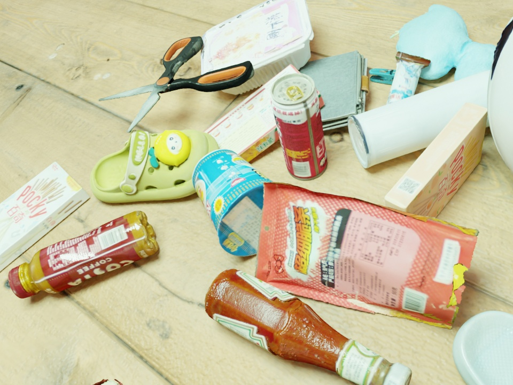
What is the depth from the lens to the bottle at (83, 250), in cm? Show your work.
Edges: (9, 286), (153, 229)
Physical size across the view ≈ 18.8 cm
Apparent size = √((153 − 9)² + (286 − 229)²) = 155 px
Focal length ≈ 490 px
Distance from the camera = focal length × physical size / apparent size = 490 × 18.8 / 155 = 59.4 cm
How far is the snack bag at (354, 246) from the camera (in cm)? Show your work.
Edges: (260, 230), (464, 282)
Physical size across the view ≈ 21.0 cm
Apparent size = √((464 − 260)² + (282 − 230)²) = 211 px
Distance from the camera = focal length × physical size / apparent size = 490 × 21.0 / 211 = 48.8 cm
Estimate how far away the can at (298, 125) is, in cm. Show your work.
Edges: (290, 73), (309, 180)
Physical size across the view ≈ 12.8 cm
Apparent size = √((309 − 290)² + (180 − 73)²) = 109 px
Distance from the camera = focal length × physical size / apparent size = 490 × 12.8 / 109 = 57.5 cm
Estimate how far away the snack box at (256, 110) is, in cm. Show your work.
Edges: (213, 136), (298, 71)
Physical size across the view ≈ 14.5 cm
Apparent size = √((298 − 213)² + (136 − 71)²) = 107 px
Distance from the camera = focal length × physical size / apparent size = 490 × 14.5 / 107 = 66.4 cm
